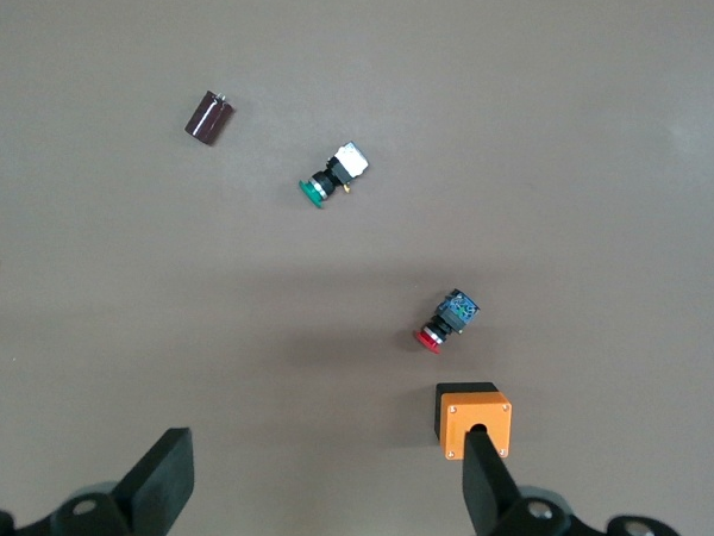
the surface at 158,112 depth (from camera) (cm) ... 52
camera-to-surface at 365,417 distance (cm) ... 60
estimated 3D distance, the surface at 52,469 to the surface at 593,247 (cm) ... 75
sensor-to-surface at 593,247 distance (cm) ... 57
camera depth of the surface at 295,468 (cm) ... 61
the surface at 52,469 depth from viewpoint (cm) ... 59
measured depth of the surface at 621,276 (cm) ... 58
